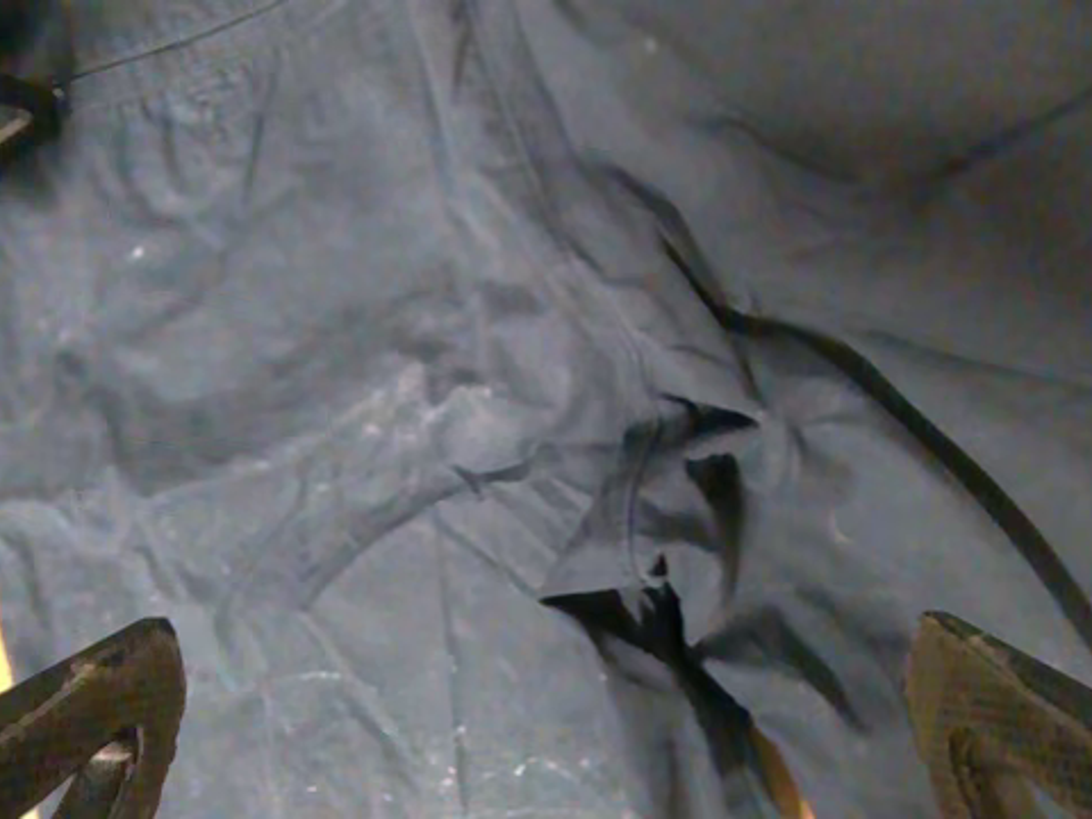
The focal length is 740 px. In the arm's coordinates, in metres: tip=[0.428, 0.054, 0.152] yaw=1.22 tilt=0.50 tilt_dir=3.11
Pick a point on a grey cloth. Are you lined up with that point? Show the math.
Grey cloth: pixel (572, 349)
Where the gripper would land: (620, 529)
Error right in the image ~ -0.016 m
Error up in the image ~ 0.062 m
Image right, in the arm's axes = (cos(yaw), sin(yaw)) = (cos(1.22), sin(1.22)) = (0.344, 0.939)
Image up, in the arm's axes = (-sin(yaw), cos(yaw)) = (-0.939, 0.344)
Move = error right * image right + error up * image up = -0.016 * (0.344, 0.939) + 0.062 * (-0.939, 0.344) = (-0.064, 0.006) m
Target = tip + move = (0.428, 0.054) + (-0.064, 0.006) = (0.364, 0.060) m
Distance to move = sqrt((-0.064)**2 + 0.006**2) = 0.064 m
Lined up (within 0.02 m)? 0.064 >= 0.02, so no
